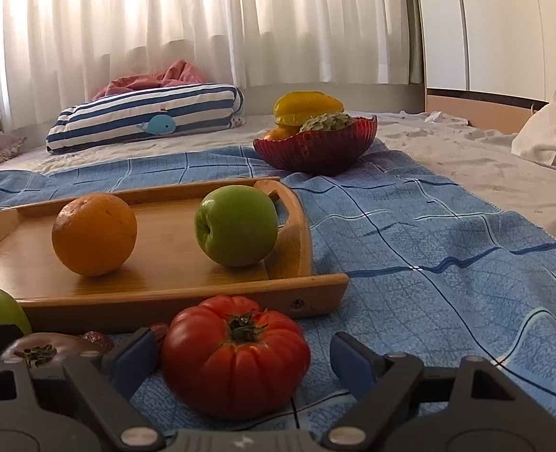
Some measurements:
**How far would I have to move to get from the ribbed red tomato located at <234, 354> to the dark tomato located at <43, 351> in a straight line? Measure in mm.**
about 75 mm

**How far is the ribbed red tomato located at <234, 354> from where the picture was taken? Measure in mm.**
about 125 mm

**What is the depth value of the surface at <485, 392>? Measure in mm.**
about 72 mm

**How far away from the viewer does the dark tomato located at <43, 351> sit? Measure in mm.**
about 108 mm

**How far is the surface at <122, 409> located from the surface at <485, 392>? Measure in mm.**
about 86 mm

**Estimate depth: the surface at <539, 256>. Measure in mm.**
about 256 mm

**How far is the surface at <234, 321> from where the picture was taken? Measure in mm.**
about 135 mm

